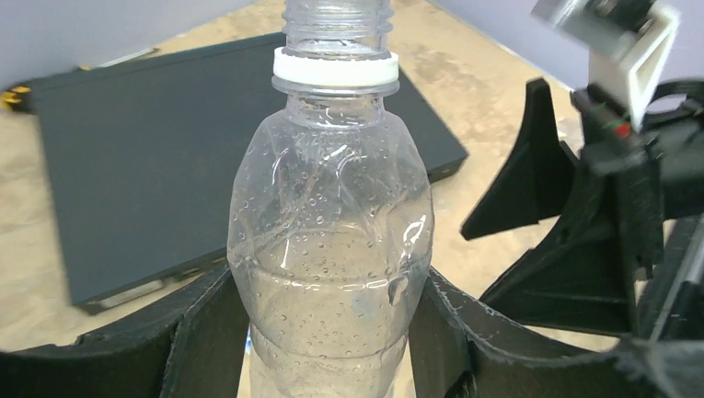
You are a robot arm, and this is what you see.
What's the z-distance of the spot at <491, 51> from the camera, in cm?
Looks like 68.6 centimeters.
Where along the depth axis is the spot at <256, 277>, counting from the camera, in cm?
It's about 10.3 centimeters away.
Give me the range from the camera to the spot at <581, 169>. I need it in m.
Roughly 0.175 meters.
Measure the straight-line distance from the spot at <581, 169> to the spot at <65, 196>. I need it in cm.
43.6 centimeters
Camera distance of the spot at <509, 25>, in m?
Approximately 0.718 meters.
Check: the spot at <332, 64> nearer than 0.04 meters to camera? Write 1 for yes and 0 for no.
0
